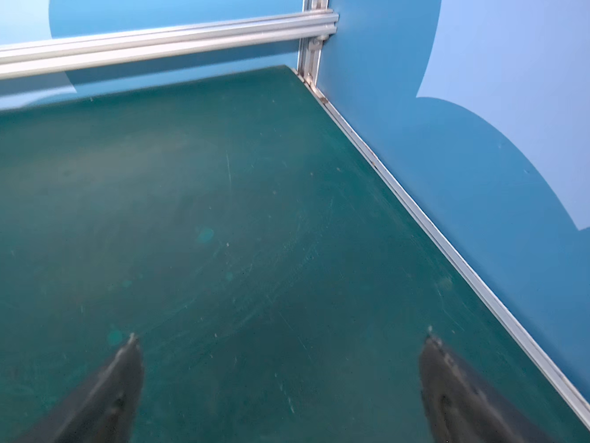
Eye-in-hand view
Looking through the camera, point (102, 19) is about 383 millimetres away.
Point (335, 336) sits 290 millimetres from the camera.
Checking point (145, 375) against point (351, 278), the farther from the camera turns out to be point (351, 278).
